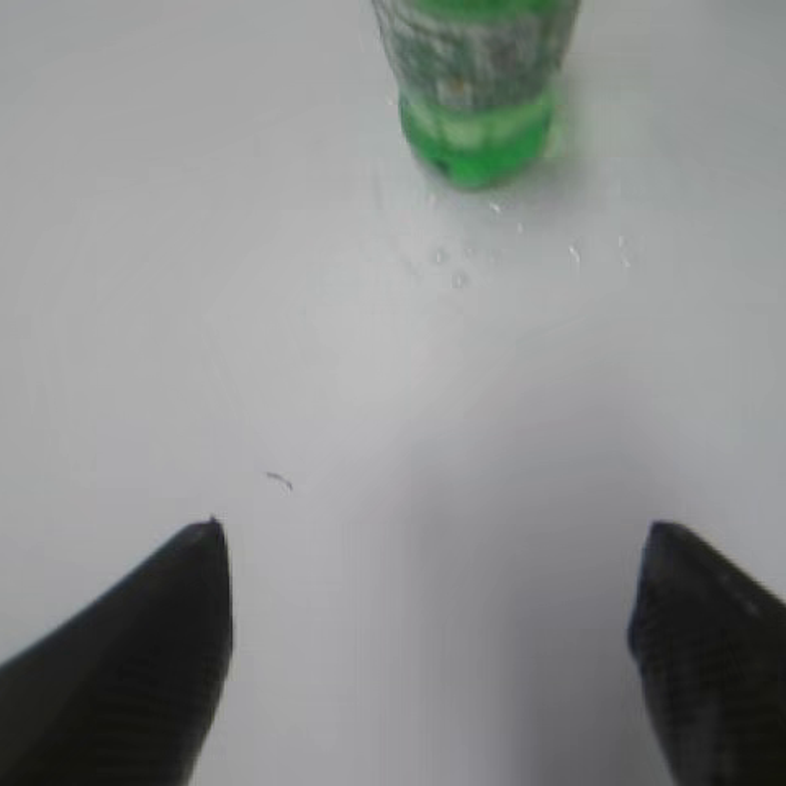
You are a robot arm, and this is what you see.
Query: How much should the claw move across and up or down to aim at the green bottle @ (474, 64)?
a: right 1 inch, then up 3 inches
b: right 1 inch, then down 3 inches
Result: a
Query: Along the gripper's forward direction, how far do the fingertips have left to the green bottle @ (474, 64)?
a: 2 inches
b: 4 inches
c: 1 inch
d: 6 inches
Result: d
